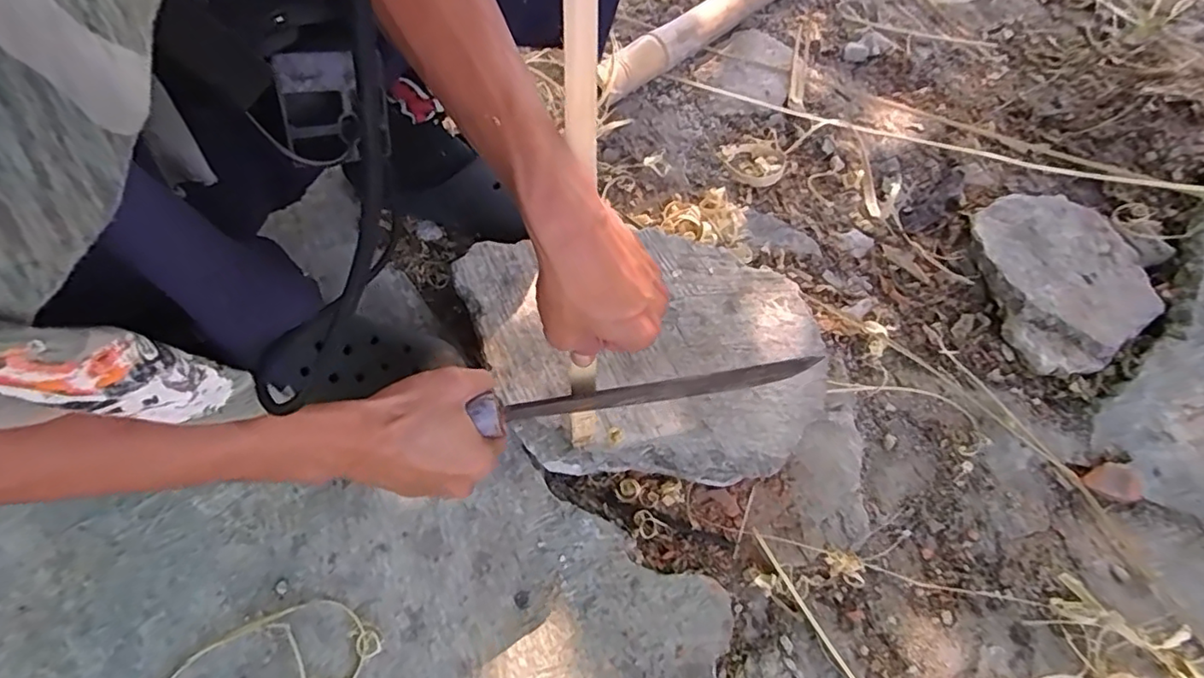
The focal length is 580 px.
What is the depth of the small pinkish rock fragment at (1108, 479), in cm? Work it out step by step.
Edges: (1080, 477), (1142, 485)
Real span ~ 6.0 cm
Apparent span = sqrt((1142 - 1080)**2 + (485 - 477)**2) = 63 px
Depth = focal length * real span / apparent span = 580 * 6.0 / 63 = 55.2 cm
